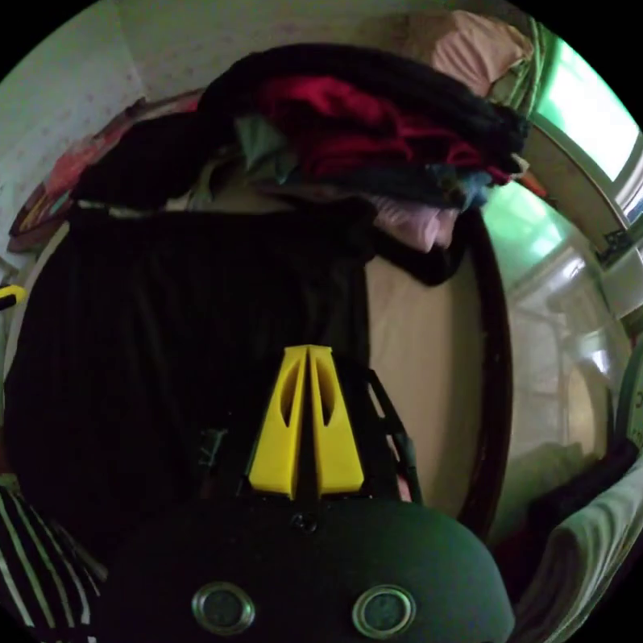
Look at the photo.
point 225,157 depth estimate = 33 cm
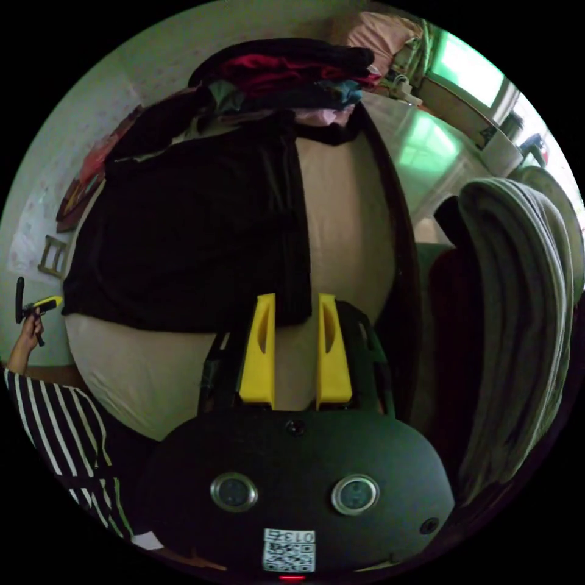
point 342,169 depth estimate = 24 cm
